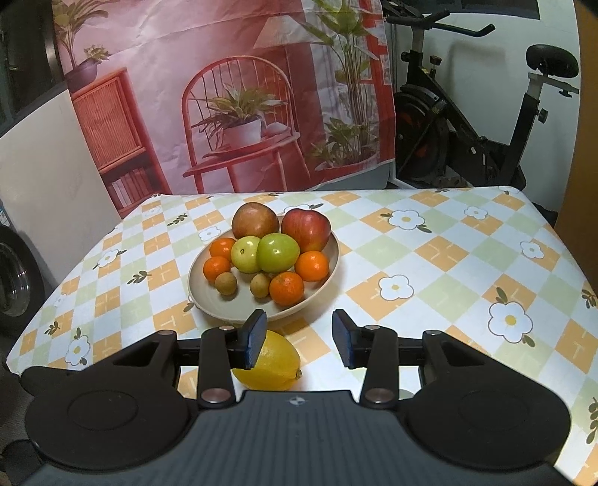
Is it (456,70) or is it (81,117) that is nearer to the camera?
(81,117)

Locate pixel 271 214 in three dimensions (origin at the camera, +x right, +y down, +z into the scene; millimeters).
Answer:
(-35, -43, 376)

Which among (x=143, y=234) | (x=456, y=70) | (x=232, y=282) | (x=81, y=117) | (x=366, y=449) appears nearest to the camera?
(x=366, y=449)

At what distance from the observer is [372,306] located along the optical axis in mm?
286

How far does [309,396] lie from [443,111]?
1.288 metres

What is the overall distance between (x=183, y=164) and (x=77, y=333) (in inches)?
27.38

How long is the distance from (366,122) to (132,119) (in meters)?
0.927

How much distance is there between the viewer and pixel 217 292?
0.344 m

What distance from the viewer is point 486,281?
0.889ft

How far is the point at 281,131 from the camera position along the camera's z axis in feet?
3.220

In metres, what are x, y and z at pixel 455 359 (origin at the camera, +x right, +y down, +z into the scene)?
(0.050, 0.036, 0.073)

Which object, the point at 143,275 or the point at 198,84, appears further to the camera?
the point at 198,84

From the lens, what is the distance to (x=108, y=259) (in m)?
0.470

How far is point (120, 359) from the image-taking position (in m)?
0.067

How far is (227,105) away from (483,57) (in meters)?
1.170

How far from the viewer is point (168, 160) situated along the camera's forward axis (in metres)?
0.839

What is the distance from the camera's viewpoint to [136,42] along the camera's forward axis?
0.583 metres

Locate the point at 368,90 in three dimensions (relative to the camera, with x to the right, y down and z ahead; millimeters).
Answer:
(305, -666, 1036)

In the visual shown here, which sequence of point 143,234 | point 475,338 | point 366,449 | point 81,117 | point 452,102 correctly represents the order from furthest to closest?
1. point 452,102
2. point 81,117
3. point 143,234
4. point 475,338
5. point 366,449

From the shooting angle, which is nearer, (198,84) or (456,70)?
(198,84)

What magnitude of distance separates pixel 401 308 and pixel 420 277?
0.169 ft

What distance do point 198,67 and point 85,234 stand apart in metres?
0.920

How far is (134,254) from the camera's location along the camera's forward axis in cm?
46.5
